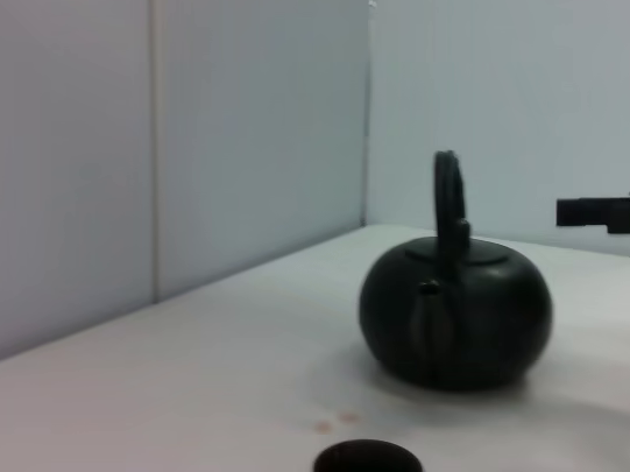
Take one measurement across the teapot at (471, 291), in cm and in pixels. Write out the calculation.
Actual span: about 11.4 cm
Opposite edges: (394, 247), (549, 336)
Span in the image = sqrt((549 - 394)^2 + (336 - 247)^2) = 179 px
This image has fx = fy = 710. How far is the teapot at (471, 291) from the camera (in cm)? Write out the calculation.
Distance = focal length * actual span / span in the image = 710 * 11.4 / 179 = 45.2 cm
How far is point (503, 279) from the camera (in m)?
0.445
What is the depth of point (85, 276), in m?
0.575
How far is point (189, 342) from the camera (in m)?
0.553
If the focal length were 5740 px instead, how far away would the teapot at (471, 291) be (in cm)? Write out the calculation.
Distance = focal length * actual span / span in the image = 5740 * 11.4 / 179 = 365.6 cm
